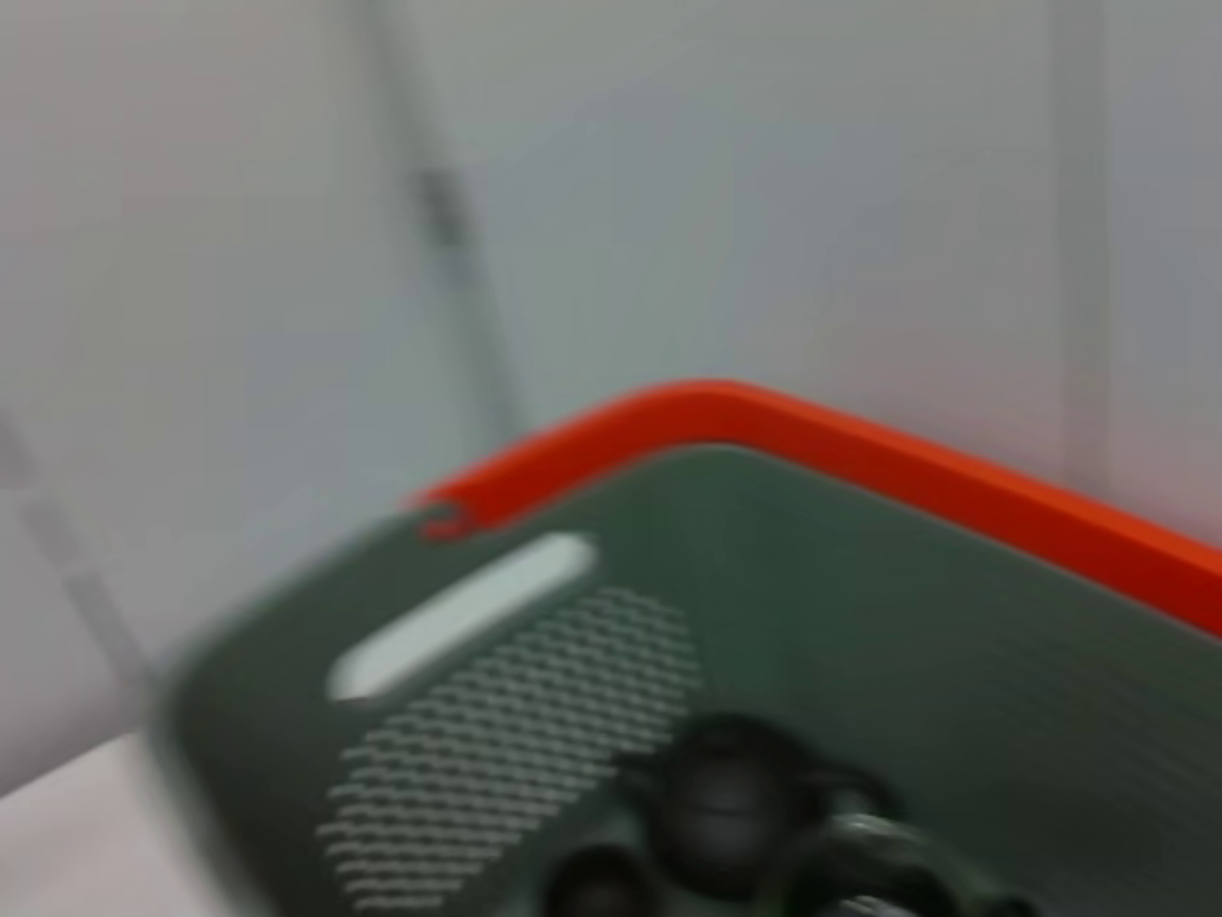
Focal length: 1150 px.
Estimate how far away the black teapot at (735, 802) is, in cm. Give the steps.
Physical size ≈ 8.0 cm
Opposite edges: (650, 845), (822, 759)
Size in the image = √((822 − 650)² + (845 − 759)²) = 192 px
Depth = focal length × physical size / size in the image = 1150 × 8.0 / 192 = 47.9 cm
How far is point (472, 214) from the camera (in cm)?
64.8
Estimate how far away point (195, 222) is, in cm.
58.3
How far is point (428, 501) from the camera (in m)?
0.415
